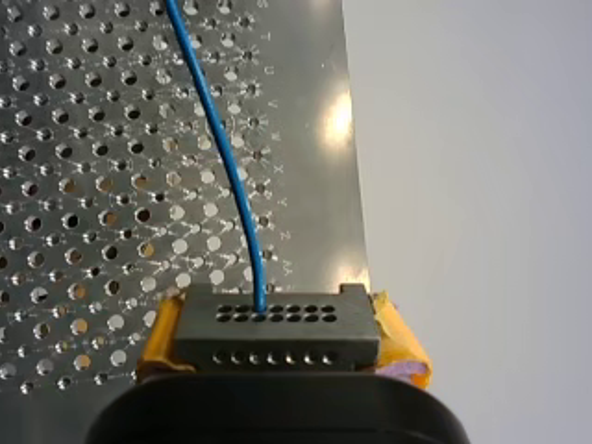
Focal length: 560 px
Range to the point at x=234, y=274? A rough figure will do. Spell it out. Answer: three hundred twenty-six millimetres
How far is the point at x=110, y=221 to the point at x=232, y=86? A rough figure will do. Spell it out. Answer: one hundred eight millimetres
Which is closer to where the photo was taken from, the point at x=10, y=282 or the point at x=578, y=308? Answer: the point at x=10, y=282
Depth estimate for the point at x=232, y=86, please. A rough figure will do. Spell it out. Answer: three hundred thirty-three millimetres
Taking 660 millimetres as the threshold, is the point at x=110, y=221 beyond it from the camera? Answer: no
